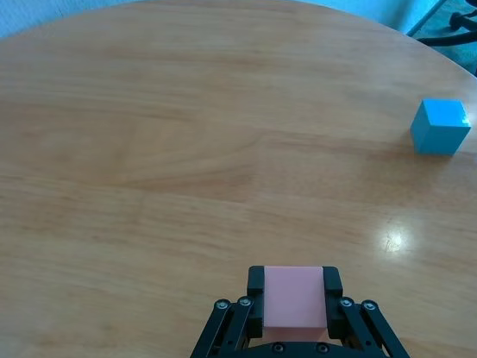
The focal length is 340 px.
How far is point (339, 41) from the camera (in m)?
0.362
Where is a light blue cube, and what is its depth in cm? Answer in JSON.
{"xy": [440, 128], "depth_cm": 24.7}
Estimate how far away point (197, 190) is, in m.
0.249
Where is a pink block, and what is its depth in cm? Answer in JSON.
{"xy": [294, 317], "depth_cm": 15.1}
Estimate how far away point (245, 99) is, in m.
0.308
